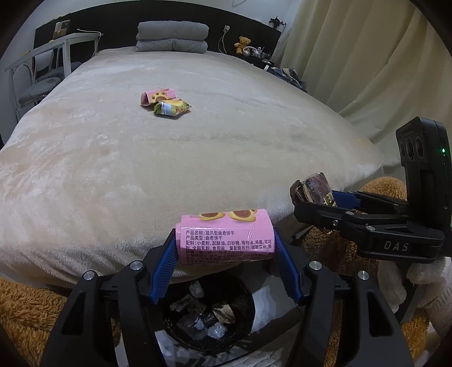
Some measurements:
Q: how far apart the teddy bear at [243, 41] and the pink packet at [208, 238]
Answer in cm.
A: Roughly 230.1 cm
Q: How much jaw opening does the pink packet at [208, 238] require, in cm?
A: Roughly 3.3 cm
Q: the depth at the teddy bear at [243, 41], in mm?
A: Roughly 1526 mm
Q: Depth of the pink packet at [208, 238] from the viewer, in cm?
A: Roughly 9.7 cm
